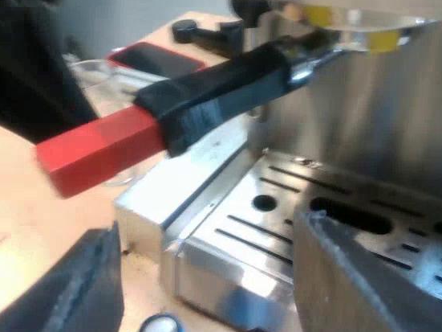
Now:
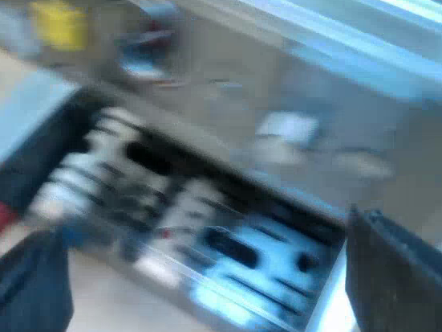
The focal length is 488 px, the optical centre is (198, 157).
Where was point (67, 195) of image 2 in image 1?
[253, 249]
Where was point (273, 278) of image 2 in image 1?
out of view
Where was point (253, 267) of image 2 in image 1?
out of view
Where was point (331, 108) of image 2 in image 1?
out of view
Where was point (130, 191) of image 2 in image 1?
hidden
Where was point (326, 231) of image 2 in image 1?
out of view
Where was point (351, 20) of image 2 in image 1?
out of view
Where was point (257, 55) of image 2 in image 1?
out of view
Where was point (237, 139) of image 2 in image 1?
out of view
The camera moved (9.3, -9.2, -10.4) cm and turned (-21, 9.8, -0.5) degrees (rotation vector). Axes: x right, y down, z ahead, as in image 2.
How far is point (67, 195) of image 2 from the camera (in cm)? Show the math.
Match in image 1: (253, 249)
Lens distortion: small
Without the rotation = (253, 249) rotated by (21, -9.8, 0.5) degrees = (168, 68)
Parallax in y = 68 - 195 = -127 px
Pixels from centre = 68 - 157 = -89 px
Depth = (focal length * move down - pixels from centre * move ahead) / parallax = (488 * (-9.2) - (-89) * (-10.4)) / (-127) = (-4489.6 - 925.6) / (-127) = -5415.2 / (-127) = 42.6 cm
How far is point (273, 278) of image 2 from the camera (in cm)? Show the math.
Match in image 1: out of view, so can't triangulate
Depth ≈ 38.8 cm
